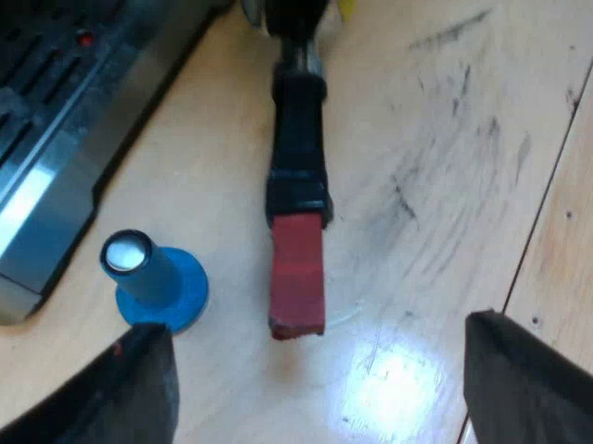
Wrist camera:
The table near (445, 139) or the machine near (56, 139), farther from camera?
the table
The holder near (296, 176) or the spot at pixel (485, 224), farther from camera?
the spot at pixel (485, 224)
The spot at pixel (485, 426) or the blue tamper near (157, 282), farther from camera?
the blue tamper near (157, 282)
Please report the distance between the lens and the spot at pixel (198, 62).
39.3 centimetres
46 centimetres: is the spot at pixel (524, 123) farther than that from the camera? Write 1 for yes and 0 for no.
0
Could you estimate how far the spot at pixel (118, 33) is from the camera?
33.4 centimetres
